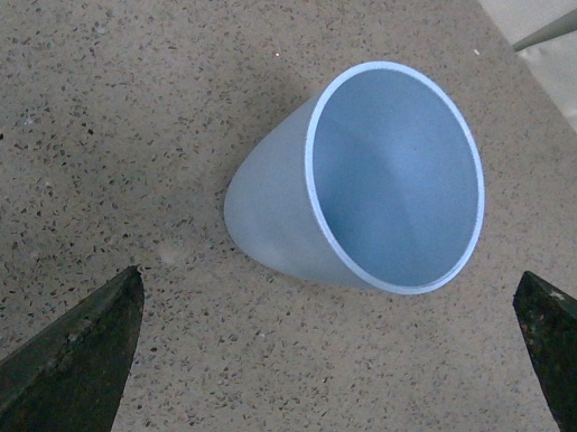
Find the distance between point (500, 413) and the camera.
12.2 inches
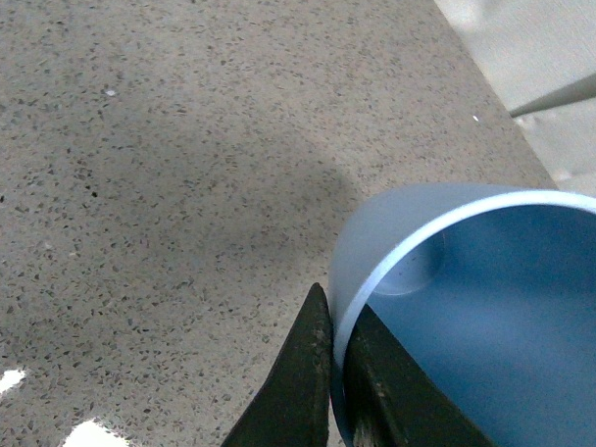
Find the distance between point (564, 340) and the camera.
4.5 inches
